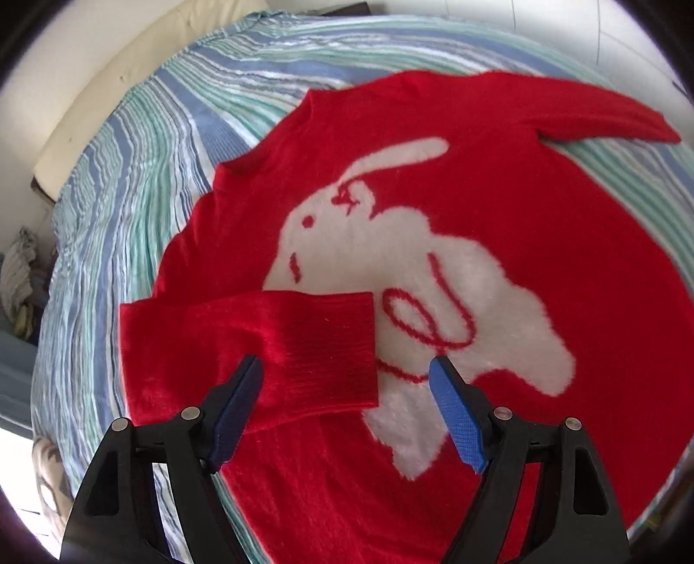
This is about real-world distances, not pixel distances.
[INFO] pixel (530, 359) / pixel (495, 326) distance: 0.027m
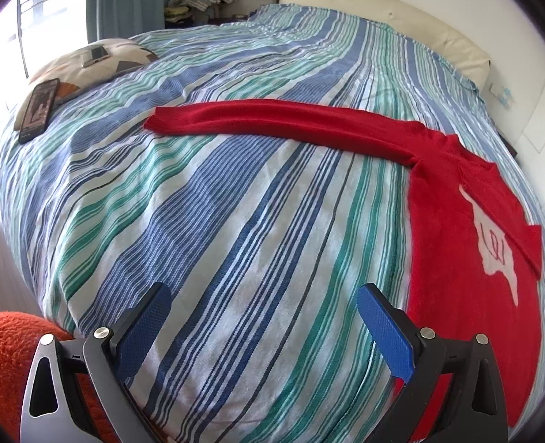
[INFO] pixel (187, 195) / pixel (398, 276) distance: 0.180m
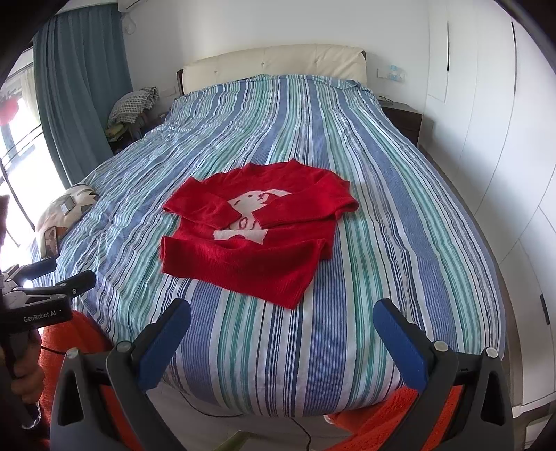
[INFO] pixel (275, 88) / pixel (418, 367) distance: 1.681m
